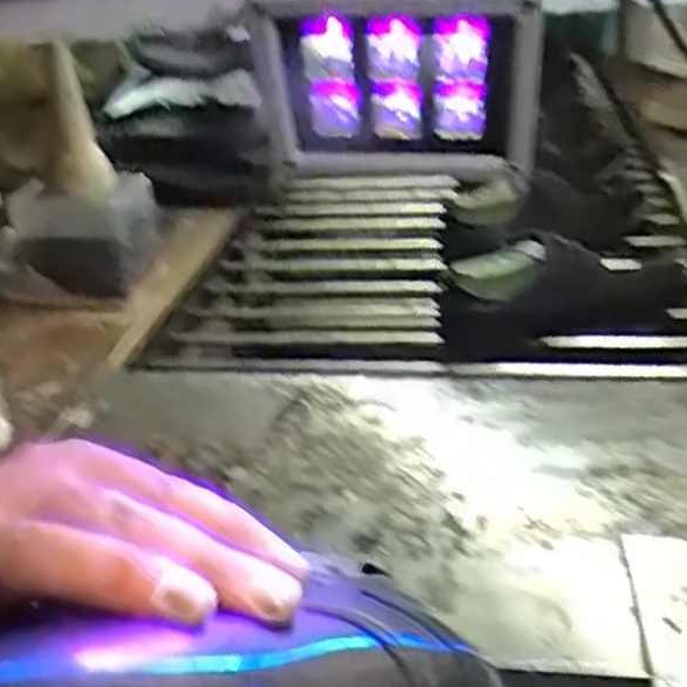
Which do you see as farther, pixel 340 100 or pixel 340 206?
pixel 340 206

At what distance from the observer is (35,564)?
21.9cm

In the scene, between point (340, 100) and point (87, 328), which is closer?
point (340, 100)

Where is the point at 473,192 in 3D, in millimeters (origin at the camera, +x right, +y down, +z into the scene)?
(151, -174, 982)

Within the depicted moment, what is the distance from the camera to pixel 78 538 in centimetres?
22.1

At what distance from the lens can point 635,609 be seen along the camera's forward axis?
45.4cm

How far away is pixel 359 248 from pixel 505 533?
69.2cm

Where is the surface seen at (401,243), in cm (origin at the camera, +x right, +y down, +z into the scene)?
(7.5, -12.8, 109.4)

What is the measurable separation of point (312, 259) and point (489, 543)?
0.748 metres

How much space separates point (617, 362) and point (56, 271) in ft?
1.881

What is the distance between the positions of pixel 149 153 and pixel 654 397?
0.954 meters

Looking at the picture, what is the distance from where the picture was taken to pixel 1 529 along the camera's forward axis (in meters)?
0.230

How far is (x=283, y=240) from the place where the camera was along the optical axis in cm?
124.5

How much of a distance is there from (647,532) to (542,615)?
0.101 meters

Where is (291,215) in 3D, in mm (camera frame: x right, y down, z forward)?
(-77, -190, 1271)

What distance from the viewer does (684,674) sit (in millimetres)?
417

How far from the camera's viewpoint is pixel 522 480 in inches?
22.51

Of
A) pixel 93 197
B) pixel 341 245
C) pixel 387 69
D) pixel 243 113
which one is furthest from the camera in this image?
pixel 243 113

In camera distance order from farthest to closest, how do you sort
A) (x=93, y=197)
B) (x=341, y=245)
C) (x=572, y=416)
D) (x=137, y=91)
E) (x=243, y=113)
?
1. (x=137, y=91)
2. (x=243, y=113)
3. (x=341, y=245)
4. (x=93, y=197)
5. (x=572, y=416)

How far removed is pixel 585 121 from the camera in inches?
55.82

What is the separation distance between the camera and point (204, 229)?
1044mm

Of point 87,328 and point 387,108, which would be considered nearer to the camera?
point 387,108

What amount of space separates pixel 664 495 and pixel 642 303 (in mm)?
438
